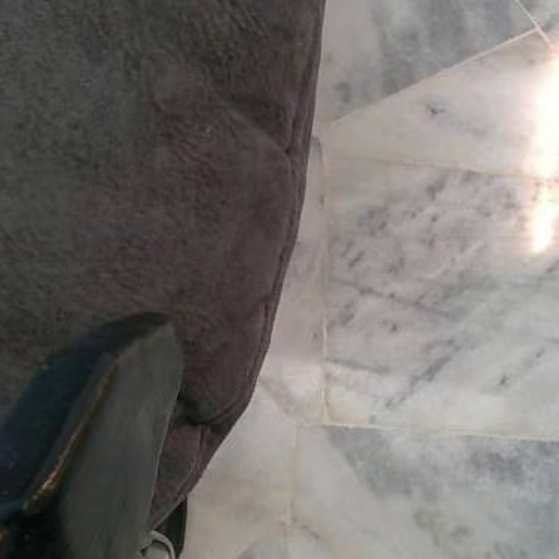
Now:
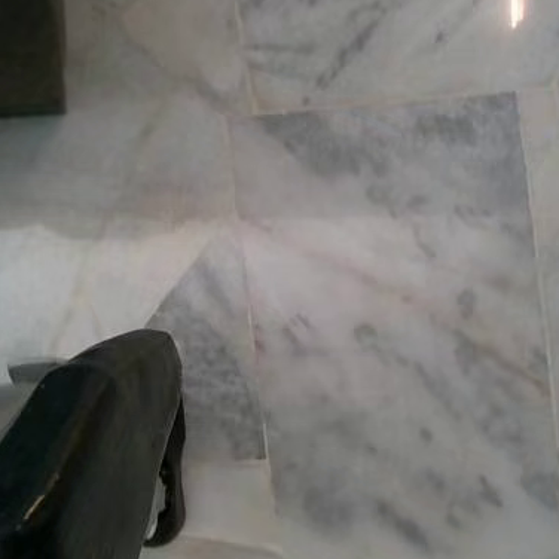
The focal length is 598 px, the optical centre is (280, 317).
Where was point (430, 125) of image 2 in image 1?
[483, 461]
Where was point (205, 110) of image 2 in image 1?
[279, 412]
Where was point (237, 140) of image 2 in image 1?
[303, 445]
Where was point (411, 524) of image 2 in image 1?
out of view
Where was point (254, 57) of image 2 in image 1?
[333, 370]
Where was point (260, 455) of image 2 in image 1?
out of view
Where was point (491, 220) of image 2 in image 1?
out of view
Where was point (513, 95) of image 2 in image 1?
out of view
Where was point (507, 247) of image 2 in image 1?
out of view
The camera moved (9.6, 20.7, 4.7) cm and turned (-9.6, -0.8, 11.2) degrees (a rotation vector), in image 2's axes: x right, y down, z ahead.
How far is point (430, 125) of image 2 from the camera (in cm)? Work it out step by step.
Same point in image 1: (483, 461)
Lens distortion: small
Corrected for the turn = (483, 461) rotated by (9.6, 0.8, -11.2) degrees = (502, 317)
Shift in y = 317 - 125 = 192 px
Pixels from centre = 317 - 317 = 0 px
Depth = (focal length * move down - pixels from centre * move ahead) / shift = (598 * 20.7 - 0 * 4.7) / 192 = (12378.6 - 0) / 192 = 12378.6 / 192 = 64.5 cm
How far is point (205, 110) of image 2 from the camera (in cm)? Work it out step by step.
Same point in image 1: (279, 412)
Lens distortion: small
Corrected for the turn = (279, 412) rotated by (9.6, 0.8, -11.2) degrees = (296, 309)
Shift in y = 309 - 110 = 199 px
Pixels from centre = 309 - 317 = -8 px
Depth = (focal length * move down - pixels from centre * move ahead) / shift = (598 * 20.7 - (-8) * 4.7) / 199 = (12378.6 - (-37.6)) / 199 = 12416.2 / 199 = 62.4 cm
